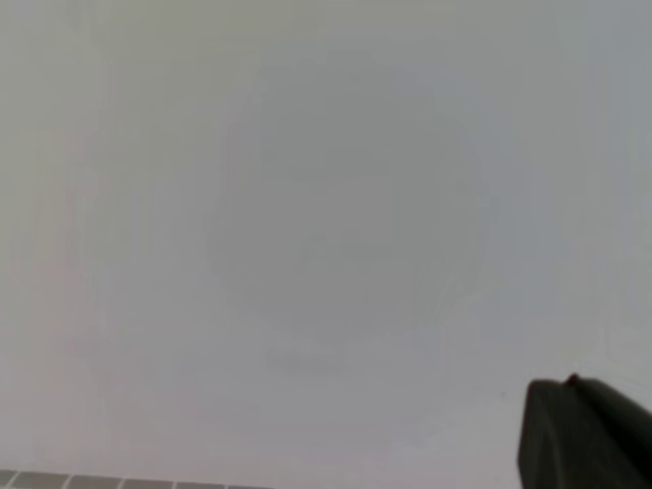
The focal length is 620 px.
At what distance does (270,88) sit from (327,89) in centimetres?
3.6

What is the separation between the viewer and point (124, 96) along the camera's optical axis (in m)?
0.404

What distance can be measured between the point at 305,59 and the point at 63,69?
0.155 m

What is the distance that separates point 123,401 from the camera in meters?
0.515

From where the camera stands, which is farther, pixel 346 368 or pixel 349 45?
pixel 346 368

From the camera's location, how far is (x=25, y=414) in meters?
0.526

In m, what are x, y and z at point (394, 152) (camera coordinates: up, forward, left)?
(0.073, 0.409, -0.052)

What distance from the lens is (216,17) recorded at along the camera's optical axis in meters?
0.378

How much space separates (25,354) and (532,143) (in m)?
0.413

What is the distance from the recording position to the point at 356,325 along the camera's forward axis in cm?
47.0

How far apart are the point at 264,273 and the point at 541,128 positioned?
8.36 inches

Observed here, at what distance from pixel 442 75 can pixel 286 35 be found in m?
0.099

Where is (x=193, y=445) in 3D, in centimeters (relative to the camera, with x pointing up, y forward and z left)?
(-15.6, 53.1, 10.4)

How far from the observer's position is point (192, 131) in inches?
16.19

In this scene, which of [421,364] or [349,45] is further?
[421,364]

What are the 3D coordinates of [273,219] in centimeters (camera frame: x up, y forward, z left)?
(3.0, 43.6, 3.0)

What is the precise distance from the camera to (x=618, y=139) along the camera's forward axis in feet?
1.306

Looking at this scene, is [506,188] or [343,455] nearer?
[506,188]

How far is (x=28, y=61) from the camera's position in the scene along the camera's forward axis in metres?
0.397

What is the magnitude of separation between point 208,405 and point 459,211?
10.13 inches

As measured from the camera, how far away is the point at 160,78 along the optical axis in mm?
397
